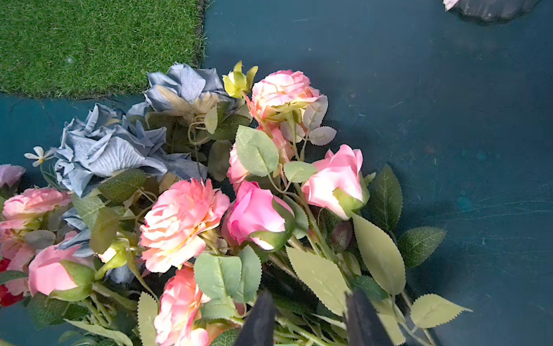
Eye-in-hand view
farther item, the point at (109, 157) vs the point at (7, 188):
The point at (7, 188)
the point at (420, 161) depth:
275 millimeters
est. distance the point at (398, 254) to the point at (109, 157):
257 millimeters
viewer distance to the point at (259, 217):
246 millimeters
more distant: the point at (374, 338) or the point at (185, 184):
The point at (185, 184)
